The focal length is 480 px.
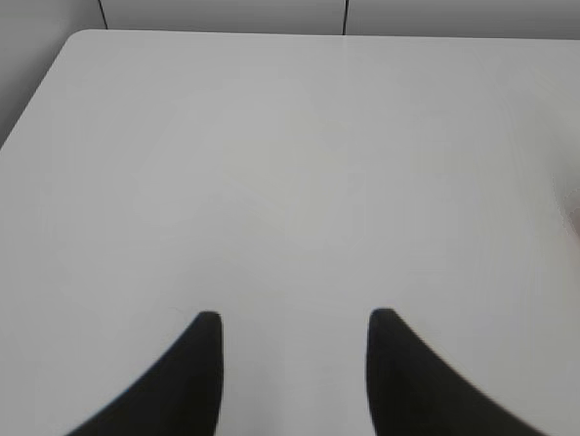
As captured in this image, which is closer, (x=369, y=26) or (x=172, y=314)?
(x=172, y=314)

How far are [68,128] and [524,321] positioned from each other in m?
0.441

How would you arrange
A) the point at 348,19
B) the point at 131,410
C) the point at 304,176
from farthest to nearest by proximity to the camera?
the point at 348,19
the point at 304,176
the point at 131,410

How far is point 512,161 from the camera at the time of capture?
471 millimetres

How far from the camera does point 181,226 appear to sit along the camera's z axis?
40.1 centimetres

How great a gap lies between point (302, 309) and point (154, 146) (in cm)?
22.6

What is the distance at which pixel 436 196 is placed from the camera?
43.7 cm

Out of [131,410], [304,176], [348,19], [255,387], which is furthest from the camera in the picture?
[348,19]

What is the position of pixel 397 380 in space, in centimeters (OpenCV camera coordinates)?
(2.1, 3.1, 9.3)

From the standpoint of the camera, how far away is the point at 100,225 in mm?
398

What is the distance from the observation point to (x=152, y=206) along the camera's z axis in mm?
414

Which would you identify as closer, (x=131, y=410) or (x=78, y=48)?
(x=131, y=410)

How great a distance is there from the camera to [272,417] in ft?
0.998

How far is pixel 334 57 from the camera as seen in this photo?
58.6cm

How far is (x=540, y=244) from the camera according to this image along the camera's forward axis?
0.404 metres

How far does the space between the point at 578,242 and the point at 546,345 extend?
0.112 metres

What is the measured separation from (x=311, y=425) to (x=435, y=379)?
9.40 inches

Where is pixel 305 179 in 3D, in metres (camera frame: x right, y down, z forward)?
(0.014, -0.036, 0.444)

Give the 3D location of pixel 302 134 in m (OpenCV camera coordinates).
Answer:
(0.012, -0.085, 0.486)

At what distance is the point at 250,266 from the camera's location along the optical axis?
377mm

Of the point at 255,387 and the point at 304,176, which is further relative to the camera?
the point at 304,176

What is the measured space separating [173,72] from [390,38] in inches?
11.08

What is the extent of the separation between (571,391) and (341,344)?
0.503 ft
